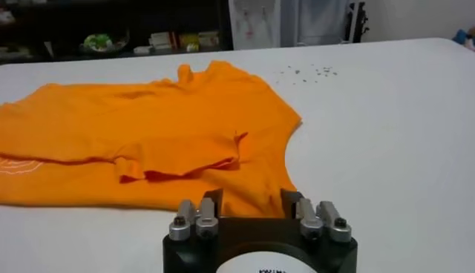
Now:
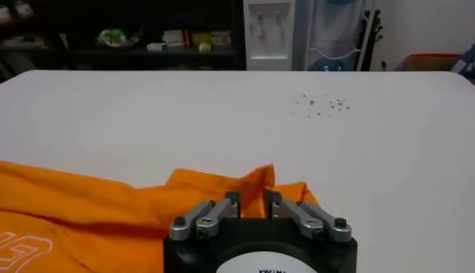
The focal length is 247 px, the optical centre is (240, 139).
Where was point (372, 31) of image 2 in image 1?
[359, 23]
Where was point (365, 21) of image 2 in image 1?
[351, 13]
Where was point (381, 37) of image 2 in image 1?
[367, 29]
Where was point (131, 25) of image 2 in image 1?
[118, 30]
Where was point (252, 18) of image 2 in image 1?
[239, 14]
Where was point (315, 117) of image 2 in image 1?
[302, 84]
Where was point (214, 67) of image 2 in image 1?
hidden
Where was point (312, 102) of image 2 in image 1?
[297, 71]
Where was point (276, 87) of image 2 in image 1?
[261, 61]
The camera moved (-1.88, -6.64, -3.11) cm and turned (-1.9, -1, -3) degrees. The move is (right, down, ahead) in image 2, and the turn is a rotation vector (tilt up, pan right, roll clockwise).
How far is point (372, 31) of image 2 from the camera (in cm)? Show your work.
Match in image 1: (359, 23)
Lens distortion: small
Corrected for the turn = (359, 23) rotated by (1.9, 1, 3) degrees = (373, 18)
Parallax in y = 18 - 31 = -13 px
Pixels from centre = 18 - 139 = -121 px
Depth = (focal length · move down - pixels from centre · move ahead) / parallax = (247 · (-6.64) - (-121) · (-3.11)) / (-13) = (-1640.08 - 376.31) / (-13) = -2016.39 / (-13) = 155.1 cm
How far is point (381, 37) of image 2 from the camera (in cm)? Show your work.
Match in image 1: (367, 29)
Lens distortion: small
Corrected for the turn = (367, 29) rotated by (1.9, 1, 3) degrees = (380, 25)
Parallax in y = 25 - 37 = -12 px
Pixels from centre = 25 - 139 = -114 px
Depth = (focal length · move down - pixels from centre · move ahead) / parallax = (247 · (-6.64) - (-114) · (-3.11)) / (-12) = (-1640.08 - 354.54) / (-12) = -1994.62 / (-12) = 166.2 cm
